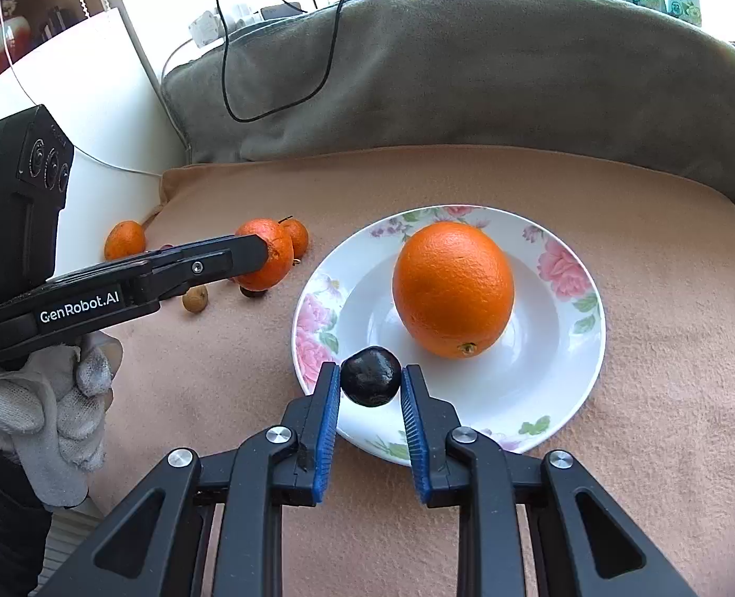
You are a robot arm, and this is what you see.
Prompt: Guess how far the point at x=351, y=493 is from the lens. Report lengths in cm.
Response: 14.5

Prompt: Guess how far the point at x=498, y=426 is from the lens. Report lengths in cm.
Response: 13.1

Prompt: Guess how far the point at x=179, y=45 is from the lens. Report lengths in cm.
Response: 35.1

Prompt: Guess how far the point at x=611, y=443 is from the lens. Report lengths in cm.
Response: 12.1

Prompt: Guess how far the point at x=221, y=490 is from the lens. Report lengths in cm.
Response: 6.1

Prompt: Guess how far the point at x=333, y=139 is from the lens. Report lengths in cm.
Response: 33.7

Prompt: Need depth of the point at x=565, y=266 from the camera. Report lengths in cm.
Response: 17.1

